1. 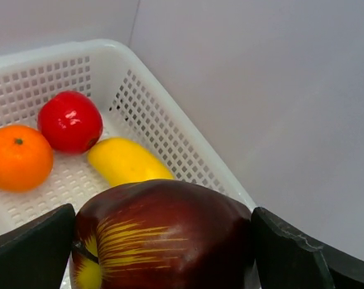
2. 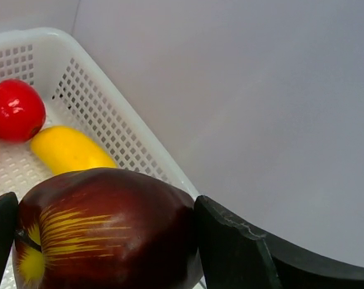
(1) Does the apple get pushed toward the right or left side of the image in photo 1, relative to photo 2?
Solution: right
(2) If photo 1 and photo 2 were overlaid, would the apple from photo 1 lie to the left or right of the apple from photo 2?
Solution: right
